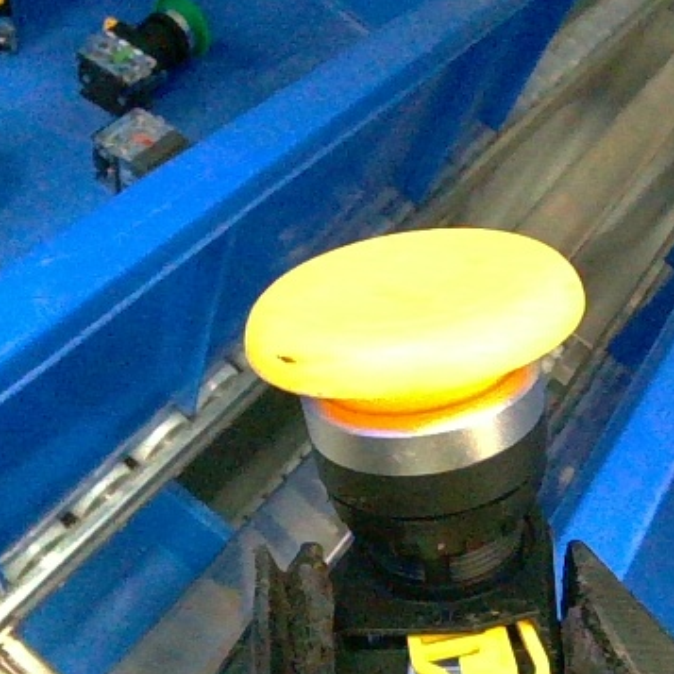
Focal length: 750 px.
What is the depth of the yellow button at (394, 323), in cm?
8.4
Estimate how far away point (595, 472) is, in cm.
18.3
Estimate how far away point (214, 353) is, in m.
0.345
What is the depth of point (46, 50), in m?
0.430
